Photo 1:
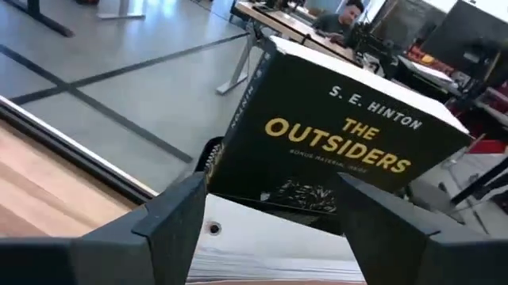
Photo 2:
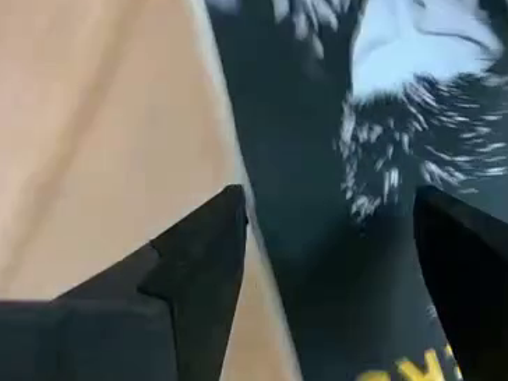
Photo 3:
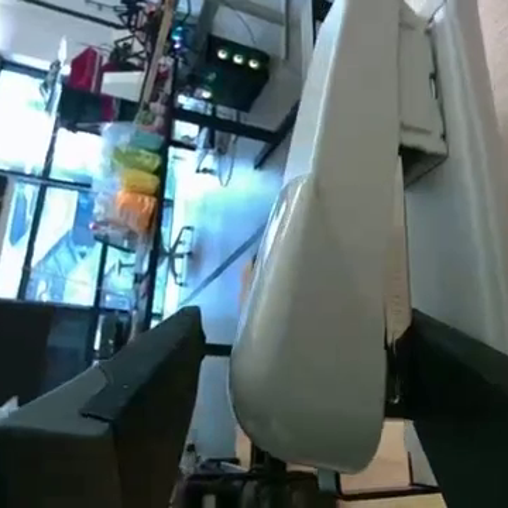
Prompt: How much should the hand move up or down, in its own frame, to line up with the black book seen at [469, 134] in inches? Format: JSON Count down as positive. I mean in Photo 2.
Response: {"down_in": -0.3}

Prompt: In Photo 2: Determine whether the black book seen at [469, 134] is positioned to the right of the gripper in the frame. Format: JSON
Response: {"result": true}

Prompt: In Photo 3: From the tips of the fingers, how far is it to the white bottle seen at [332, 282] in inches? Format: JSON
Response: {"result_in": 0.9}

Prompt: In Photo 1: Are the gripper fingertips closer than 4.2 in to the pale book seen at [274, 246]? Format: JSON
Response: {"result": true}

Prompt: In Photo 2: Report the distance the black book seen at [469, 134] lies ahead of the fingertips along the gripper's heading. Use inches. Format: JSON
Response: {"result_in": 1.1}

